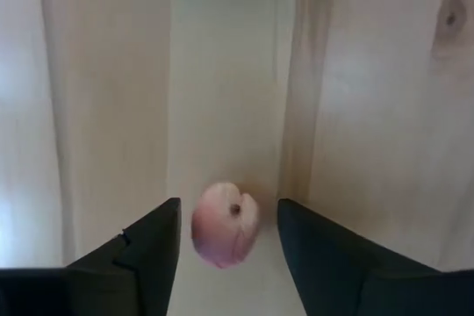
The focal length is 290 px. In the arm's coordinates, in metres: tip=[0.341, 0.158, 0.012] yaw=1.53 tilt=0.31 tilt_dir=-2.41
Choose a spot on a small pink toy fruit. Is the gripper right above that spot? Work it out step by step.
Small pink toy fruit: pixel (226, 223)
Spot straight below the gripper: (230, 212)
Gap right in the picture ~ 0.000 m
Gap up in the picture ~ 0.000 m
Picture right, in the arm's axes = (cos(yaw), sin(yaw)) = (cos(1.53), sin(1.53)) = (0.041, 0.999)
Picture up, in the arm's axes = (-sin(yaw), cos(yaw)) = (-0.999, 0.041)
Move = gap right * picture right + gap up * picture up = 0.000 * (0.041, 0.999) + 0.000 * (-0.999, 0.041) = (0.000, 0.000) m
Goal = tip + move = (0.341, 0.158) + (0.000, 0.000) = (0.341, 0.158) m
Distance to move = sqrt(0.000**2 + 0.000**2) = 0.000 m
Lined up (within 0.02 m)? 0.000 < 0.02, so yes
